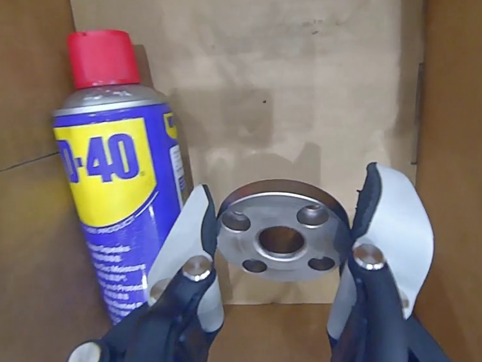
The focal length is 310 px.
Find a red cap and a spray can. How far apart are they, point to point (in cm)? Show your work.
Red cap: pixel (102, 58), depth ~ 15.2 cm
Spray can: pixel (116, 136), depth ~ 15.1 cm
Difference in the image plane ~ 4.1 cm
Depth difference = 15.2 - 15.1 = 0.1 cm
Straight-line distance = sqrt(difference in the image plane**2 + depth difference**2) = sqrt(4.1**2 + 0.1**2) = 4.1 cm
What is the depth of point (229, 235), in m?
0.124
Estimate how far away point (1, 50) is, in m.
0.138
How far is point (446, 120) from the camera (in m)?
0.166
